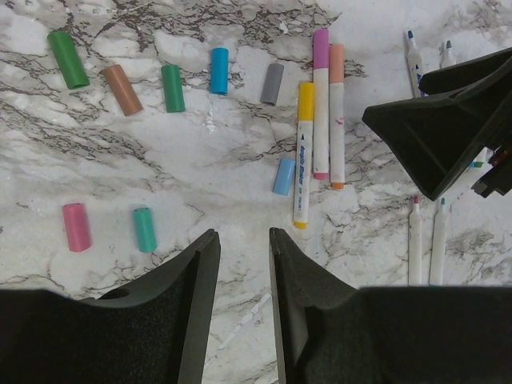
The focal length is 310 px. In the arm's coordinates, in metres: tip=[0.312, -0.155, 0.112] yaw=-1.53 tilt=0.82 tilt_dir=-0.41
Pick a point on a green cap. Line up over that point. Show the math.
Green cap: at (173, 91)
Spot straight below the gripper: (193, 202)
Offset right in the picture ≈ -0.014 m
Offset up in the picture ≈ 0.079 m
Picture right, in the arm's axes = (cos(yaw), sin(yaw)) = (cos(-1.53), sin(-1.53)) = (0.041, -0.999)
Picture up, in the arm's axes = (-sin(yaw), cos(yaw)) = (0.999, 0.041)
Move = offset right · picture right + offset up · picture up = -0.014 · (0.041, -0.999) + 0.079 · (0.999, 0.041) = (0.078, 0.017) m
New position = tip + move = (0.312, -0.155) + (0.078, 0.017) = (0.390, -0.138) m
Distance to move = √(0.078² + 0.017²) = 0.080 m
Lined up before the move (within 0.02 m)? 0.080 ≥ 0.02, so no
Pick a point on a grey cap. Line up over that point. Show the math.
Grey cap: at (274, 71)
Spot straight below the gripper: (193, 202)
Offset right in the picture ≈ 0.064 m
Offset up in the picture ≈ 0.098 m
Picture right, in the arm's axes = (cos(yaw), sin(yaw)) = (cos(-1.53), sin(-1.53)) = (0.041, -0.999)
Picture up, in the arm's axes = (-sin(yaw), cos(yaw)) = (0.999, 0.041)
Move = offset right · picture right + offset up · picture up = 0.064 · (0.041, -0.999) + 0.098 · (0.999, 0.041) = (0.101, -0.060) m
New position = tip + move = (0.312, -0.155) + (0.101, -0.060) = (0.413, -0.215) m
Distance to move = √(0.101² + (-0.060)²) = 0.117 m
Lined up before the move (within 0.02 m)? 0.117 ≥ 0.02, so no
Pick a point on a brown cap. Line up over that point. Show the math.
Brown cap: at (120, 84)
Spot straight below the gripper: (193, 202)
Offset right in the picture ≈ -0.047 m
Offset up in the picture ≈ 0.081 m
Picture right, in the arm's axes = (cos(yaw), sin(yaw)) = (cos(-1.53), sin(-1.53)) = (0.041, -0.999)
Picture up, in the arm's axes = (-sin(yaw), cos(yaw)) = (0.999, 0.041)
Move = offset right · picture right + offset up · picture up = -0.047 · (0.041, -0.999) + 0.081 · (0.999, 0.041) = (0.079, 0.050) m
New position = tip + move = (0.312, -0.155) + (0.079, 0.050) = (0.391, -0.105) m
Distance to move = √(0.079² + 0.050²) = 0.093 m
Lined up before the move (within 0.02 m)? 0.093 ≥ 0.02, so no
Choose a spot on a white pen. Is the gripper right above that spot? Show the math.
White pen: at (337, 68)
Spot straight below the gripper: (193, 202)
Offset right in the picture ≈ 0.121 m
Offset up in the picture ≈ 0.106 m
Picture right, in the arm's axes = (cos(yaw), sin(yaw)) = (cos(-1.53), sin(-1.53)) = (0.041, -0.999)
Picture up, in the arm's axes = (-sin(yaw), cos(yaw)) = (0.999, 0.041)
Move = offset right · picture right + offset up · picture up = 0.121 · (0.041, -0.999) + 0.106 · (0.999, 0.041) = (0.111, -0.117) m
New position = tip + move = (0.312, -0.155) + (0.111, -0.117) = (0.423, -0.272) m
Distance to move = √(0.111² + (-0.117)²) = 0.161 m
Lined up (within 0.02 m)? 0.161 ≥ 0.02, so no
